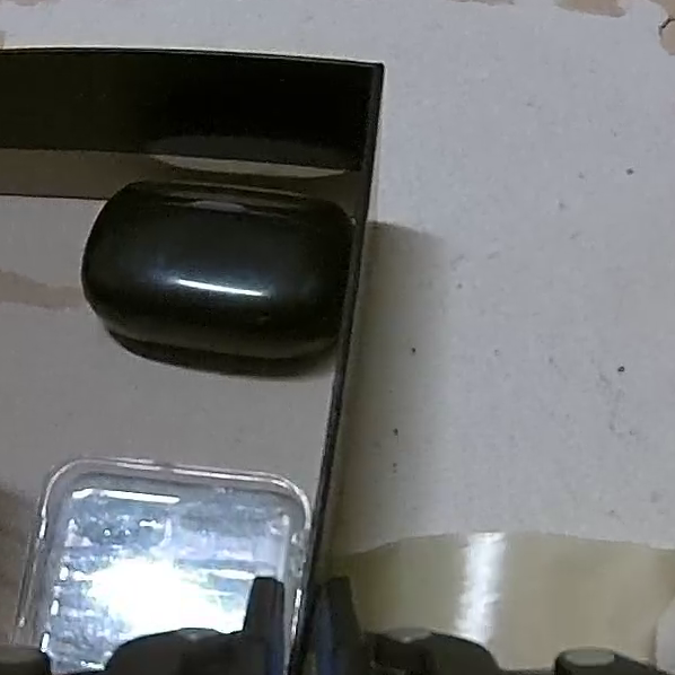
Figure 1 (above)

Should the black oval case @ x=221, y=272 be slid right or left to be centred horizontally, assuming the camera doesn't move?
Right.
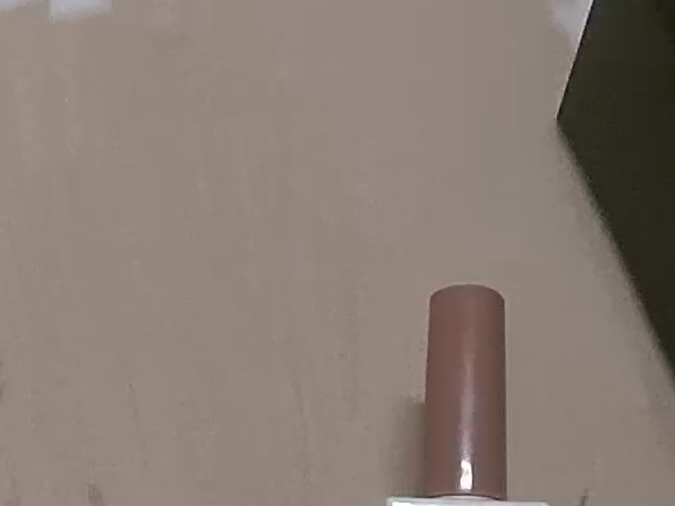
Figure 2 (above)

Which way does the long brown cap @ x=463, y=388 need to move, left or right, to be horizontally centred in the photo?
Left.
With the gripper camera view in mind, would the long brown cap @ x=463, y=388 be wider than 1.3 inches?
No.
